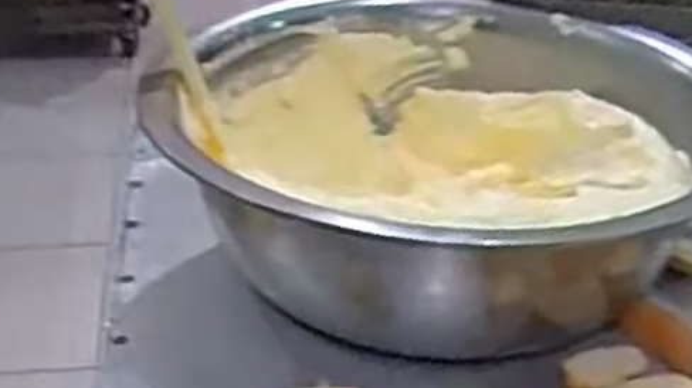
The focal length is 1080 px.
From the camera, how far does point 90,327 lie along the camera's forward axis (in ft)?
5.790

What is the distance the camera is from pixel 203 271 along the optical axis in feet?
2.883

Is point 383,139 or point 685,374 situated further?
point 383,139

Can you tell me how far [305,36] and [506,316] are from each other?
39.3 cm

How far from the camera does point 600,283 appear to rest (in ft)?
2.535

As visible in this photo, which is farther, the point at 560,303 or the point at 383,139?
the point at 383,139

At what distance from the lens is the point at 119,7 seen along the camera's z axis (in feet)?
8.920

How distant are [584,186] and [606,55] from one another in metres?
0.224

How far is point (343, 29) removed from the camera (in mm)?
1052

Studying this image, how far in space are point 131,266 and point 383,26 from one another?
34.2 cm

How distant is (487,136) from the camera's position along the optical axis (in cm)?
102.6

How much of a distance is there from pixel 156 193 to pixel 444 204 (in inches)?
14.22

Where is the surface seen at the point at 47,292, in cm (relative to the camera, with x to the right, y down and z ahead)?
(-52.8, 17.4, 191.2)

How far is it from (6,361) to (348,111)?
0.943 meters

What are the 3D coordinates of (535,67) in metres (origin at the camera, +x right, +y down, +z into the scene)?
(0.178, -0.119, 1.020)

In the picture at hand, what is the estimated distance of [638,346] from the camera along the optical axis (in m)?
0.807

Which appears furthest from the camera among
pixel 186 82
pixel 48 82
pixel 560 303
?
pixel 48 82

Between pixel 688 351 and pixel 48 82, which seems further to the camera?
pixel 48 82

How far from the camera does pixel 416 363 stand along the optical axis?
81.0 centimetres

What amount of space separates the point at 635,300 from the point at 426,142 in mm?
308

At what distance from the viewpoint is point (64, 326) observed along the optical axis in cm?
178.4

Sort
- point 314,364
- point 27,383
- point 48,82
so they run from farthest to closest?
point 48,82, point 27,383, point 314,364

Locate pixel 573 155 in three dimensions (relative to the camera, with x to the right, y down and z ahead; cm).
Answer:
(16.3, -2.8, 78.0)
